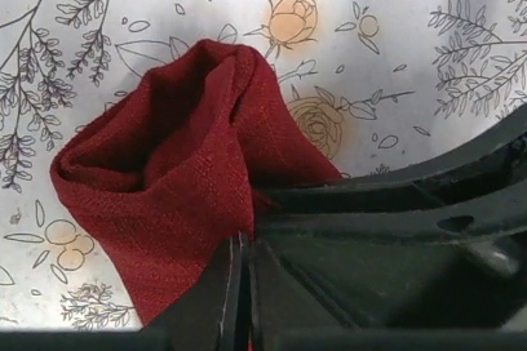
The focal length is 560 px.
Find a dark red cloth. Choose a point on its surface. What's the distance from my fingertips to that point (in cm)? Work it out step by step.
Where the fingertips would meet: pixel (246, 245), depth ≈ 14.9 cm
Dark red cloth: pixel (158, 172), depth ≈ 15.0 cm
Forward = object depth − fingertip depth = 15.0 − 14.9 = 0.1 cm
Right of the fingertips ≈ -2.4 cm
Down from the fingertips ≈ -1.9 cm
Total distance = √(forward² + right² + down²) = √(0.1² + (-2.4)² + (-1.9)²) = 3.1 cm
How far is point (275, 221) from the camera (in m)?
0.15
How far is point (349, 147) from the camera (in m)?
0.21
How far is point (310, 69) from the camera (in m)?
0.20
